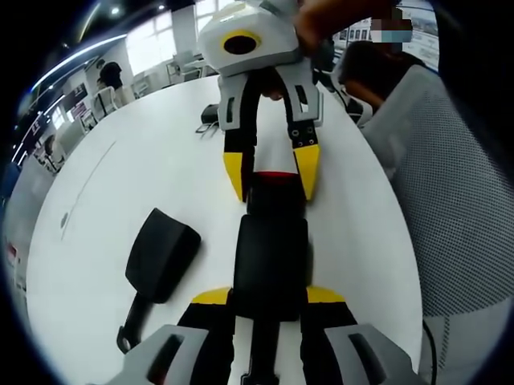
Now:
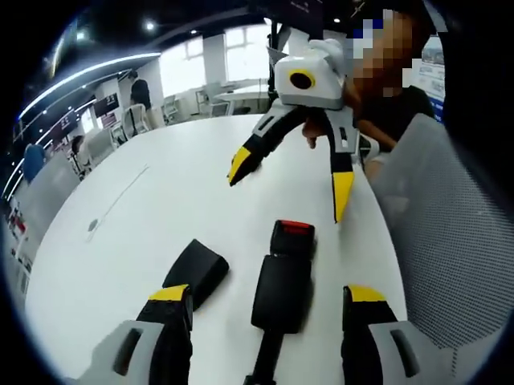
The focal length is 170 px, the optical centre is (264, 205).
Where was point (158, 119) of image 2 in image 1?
[129, 98]
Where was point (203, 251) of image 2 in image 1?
[165, 221]
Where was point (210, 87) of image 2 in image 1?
[181, 57]
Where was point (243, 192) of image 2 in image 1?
[214, 148]
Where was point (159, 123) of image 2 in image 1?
[130, 101]
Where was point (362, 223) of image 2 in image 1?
[356, 173]
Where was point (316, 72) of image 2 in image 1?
moved
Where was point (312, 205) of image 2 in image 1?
hidden
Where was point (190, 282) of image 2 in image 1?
[155, 262]
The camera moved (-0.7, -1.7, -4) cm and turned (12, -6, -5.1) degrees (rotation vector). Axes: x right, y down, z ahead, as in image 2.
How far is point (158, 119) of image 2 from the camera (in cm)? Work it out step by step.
In image 1: (129, 98)
Lens distortion: too large to triangulate
Estimated depth ≈ 285.3 cm
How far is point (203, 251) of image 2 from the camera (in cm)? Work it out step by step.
In image 1: (165, 221)
Lens distortion: too large to triangulate
Estimated depth ≈ 18.1 cm
